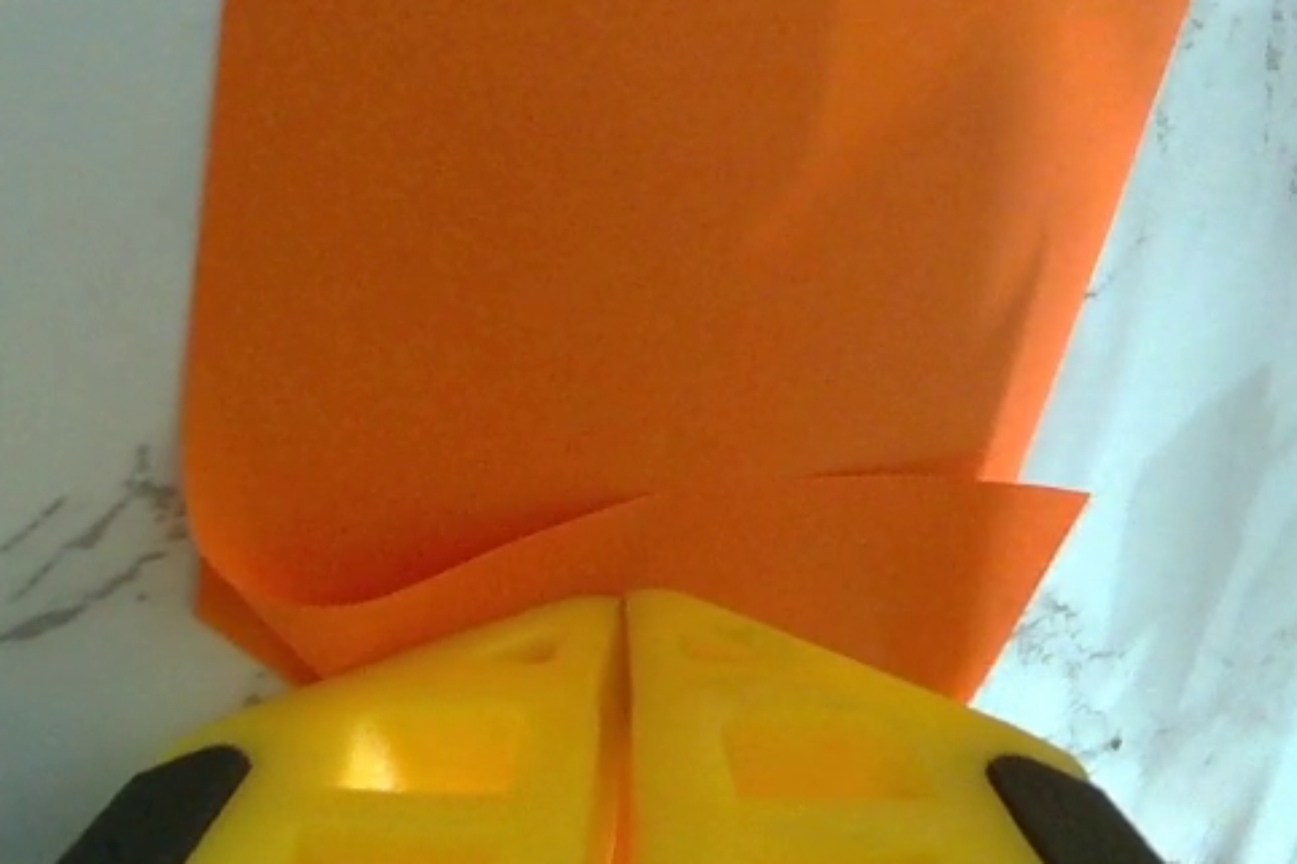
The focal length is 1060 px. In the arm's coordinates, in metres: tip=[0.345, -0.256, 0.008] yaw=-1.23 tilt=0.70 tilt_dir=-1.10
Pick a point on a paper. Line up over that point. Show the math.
Paper: pixel (690, 133)
Where the gripper would land: (615, 644)
Gap right in the image ≈ 0.005 m
Gap up in the image ≈ 0.047 m
Image right, in the arm's axes = (cos(yaw), sin(yaw)) = (cos(-1.23), sin(-1.23)) = (0.334, -0.942)
Image up, in the arm's axes = (-sin(yaw), cos(yaw)) = (0.942, 0.334)
Move = gap right · image right + gap up · image up = 0.005 · (0.334, -0.942) + 0.047 · (0.942, 0.334) = (0.046, 0.011) m
Goal = tip + move = (0.345, -0.256) + (0.046, 0.011) = (0.391, -0.245) m
Length of the move = √(0.046² + 0.011²) = 0.047 m
Already lined up (within 0.02 m)? 0.047 ≥ 0.02, so no
